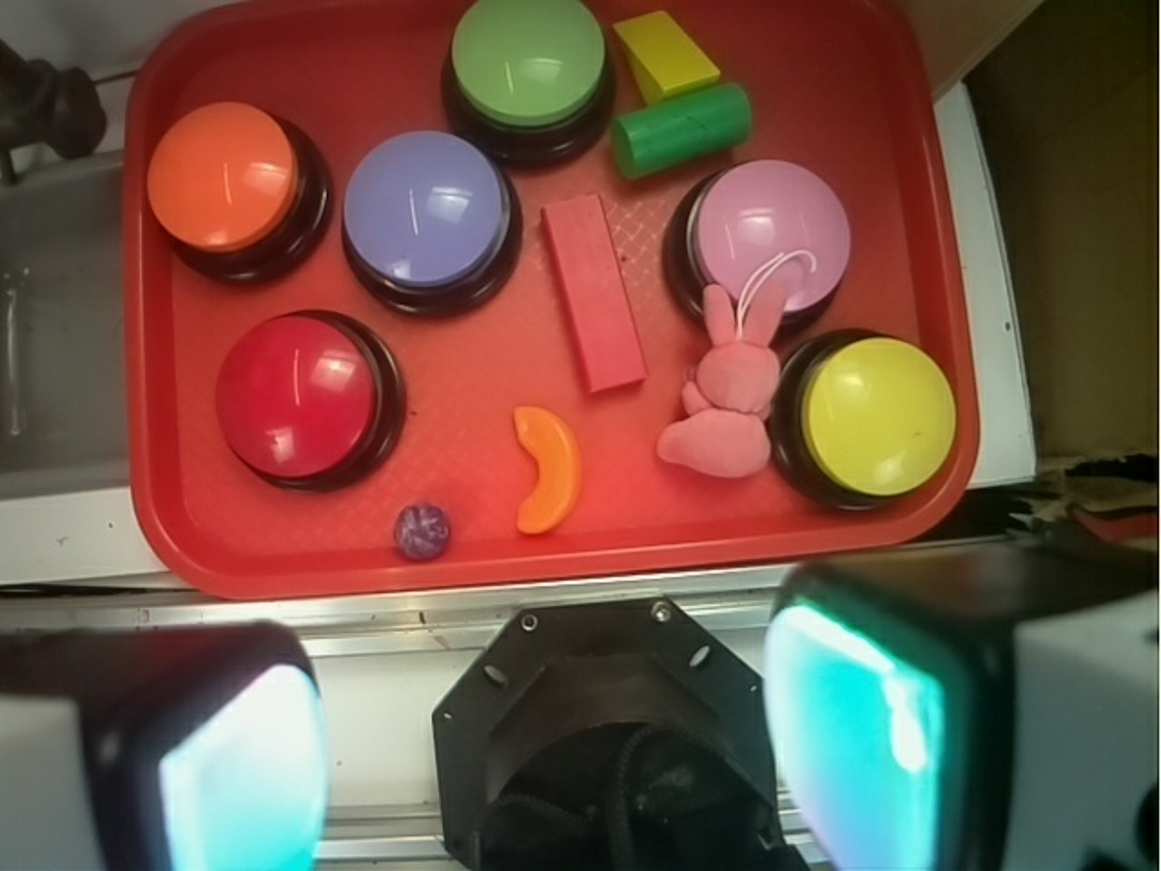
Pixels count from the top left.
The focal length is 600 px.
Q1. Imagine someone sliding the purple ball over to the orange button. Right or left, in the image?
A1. Left.

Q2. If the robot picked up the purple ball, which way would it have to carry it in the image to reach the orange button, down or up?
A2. Up.

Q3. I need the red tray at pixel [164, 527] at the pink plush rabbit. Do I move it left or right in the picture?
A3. Right.

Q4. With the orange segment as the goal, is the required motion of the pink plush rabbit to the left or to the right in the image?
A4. Left.

